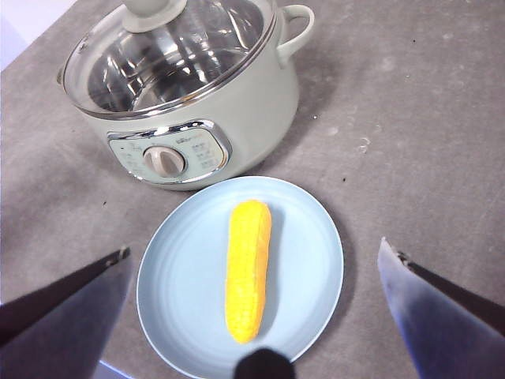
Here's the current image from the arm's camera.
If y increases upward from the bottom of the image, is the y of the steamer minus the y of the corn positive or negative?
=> positive
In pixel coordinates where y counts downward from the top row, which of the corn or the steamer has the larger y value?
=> the corn
